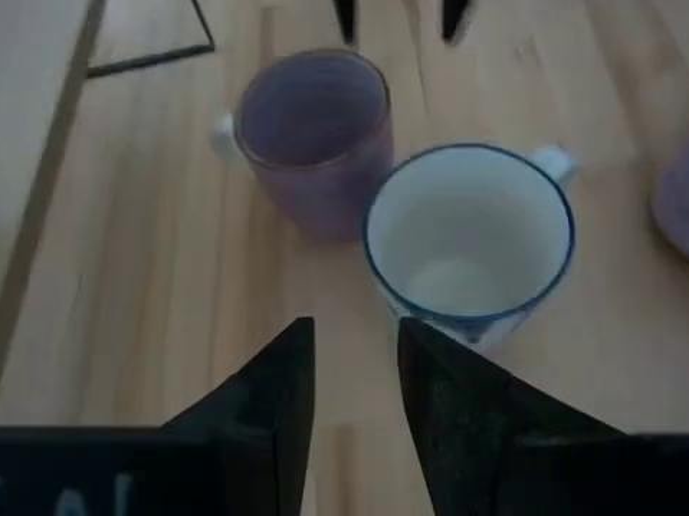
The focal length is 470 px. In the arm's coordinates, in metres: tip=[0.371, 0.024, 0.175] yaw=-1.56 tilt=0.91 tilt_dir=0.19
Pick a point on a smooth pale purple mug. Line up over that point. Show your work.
Smooth pale purple mug: at (307, 128)
Spot straight below the gripper: (413, 456)
Gap right in the picture ≈ -0.044 m
Gap up in the picture ≈ 0.184 m
Picture right, in the arm's axes = (cos(yaw), sin(yaw)) = (cos(-1.56), sin(-1.56)) = (0.011, -1.000)
Picture up, in the arm's axes = (-sin(yaw), cos(yaw)) = (1.000, 0.011)
Move = gap right × picture right + gap up × picture up = -0.044 × (0.011, -1.000) + 0.184 × (1.000, 0.011) = (0.184, 0.046) m
New position = tip + move = (0.371, 0.024) + (0.184, 0.046) = (0.555, 0.070) m
Distance to move = √(0.184² + 0.046²) = 0.190 m
Lined up before the move (within 0.02 m)? 0.190 ≥ 0.02, so no
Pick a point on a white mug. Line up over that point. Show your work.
White mug: at (469, 236)
Spot straight below the gripper: (413, 456)
Gap right in the picture ≈ 0.045 m
Gap up in the picture ≈ 0.109 m
Picture right, in the arm's axes = (cos(yaw), sin(yaw)) = (cos(-1.56), sin(-1.56)) = (0.011, -1.000)
Picture up, in the arm's axes = (-sin(yaw), cos(yaw)) = (1.000, 0.011)
Move = gap right × picture right + gap up × picture up = 0.045 × (0.011, -1.000) + 0.109 × (1.000, 0.011) = (0.109, -0.044) m
New position = tip + move = (0.371, 0.024) + (0.109, -0.044) = (0.480, -0.020) m
Distance to move = √(0.109² + (-0.044)²) = 0.118 m
Lined up before the move (within 0.02 m)? 0.118 ≥ 0.02, so no
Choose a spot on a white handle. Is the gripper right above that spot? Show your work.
White handle: at (550, 157)
Spot straight below the gripper: (413, 456)
Gap right in the picture ≈ 0.079 m
Gap up in the picture ≈ 0.111 m
Picture right, in the arm's axes = (cos(yaw), sin(yaw)) = (cos(-1.56), sin(-1.56)) = (0.011, -1.000)
Picture up, in the arm's axes = (-sin(yaw), cos(yaw)) = (1.000, 0.011)
Move = gap right × picture right + gap up × picture up = 0.079 × (0.011, -1.000) + 0.111 × (1.000, 0.011) = (0.112, -0.078) m
New position = tip + move = (0.371, 0.024) + (0.112, -0.078) = (0.483, -0.054) m
Distance to move = √(0.112² + (-0.078)²) = 0.136 m
Lined up (within 0.02 m)? 0.136 ≥ 0.02, so no
